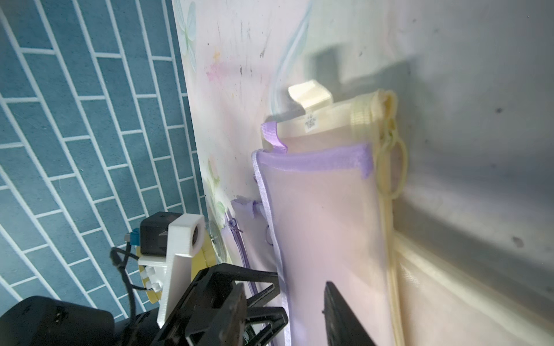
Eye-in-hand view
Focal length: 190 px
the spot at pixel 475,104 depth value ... 0.07 meters.
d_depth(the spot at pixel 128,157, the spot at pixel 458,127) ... 0.33 meters.
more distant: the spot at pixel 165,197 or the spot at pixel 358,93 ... The spot at pixel 165,197.
